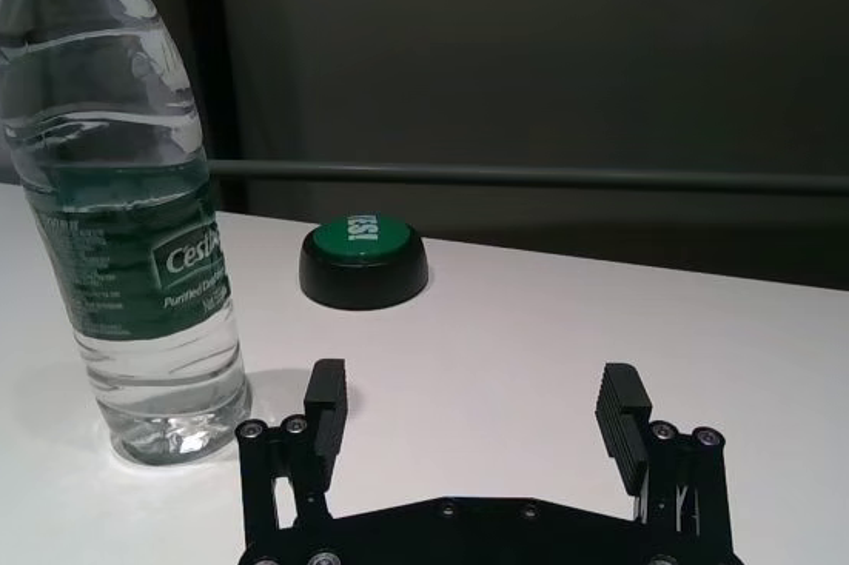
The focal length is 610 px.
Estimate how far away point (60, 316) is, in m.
0.379
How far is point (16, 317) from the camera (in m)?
0.379
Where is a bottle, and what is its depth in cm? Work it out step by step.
Location: (96, 97)
Edges: (32, 213), (205, 163)
Apparent size = √((205 − 32)² + (213 − 163)²) = 180 px
Real size ≈ 6.1 cm
Distance from the camera = focal length × real size ÷ apparent size = 610 × 6.1 ÷ 180 = 20.7 cm
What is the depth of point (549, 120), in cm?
88.2
